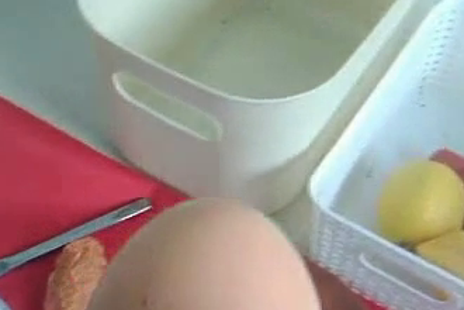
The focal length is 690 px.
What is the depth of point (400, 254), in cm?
39.4
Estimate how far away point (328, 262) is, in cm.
45.2
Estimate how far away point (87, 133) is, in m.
0.547
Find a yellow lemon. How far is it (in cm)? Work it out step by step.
Location: (423, 205)
Edge pixels: (423, 159), (423, 241)
Size in the image = 241 - 159 = 82 px
Real size ≈ 5.7 cm
Distance = focal length × real size / size in the image = 690 × 5.7 / 82 = 48.0 cm
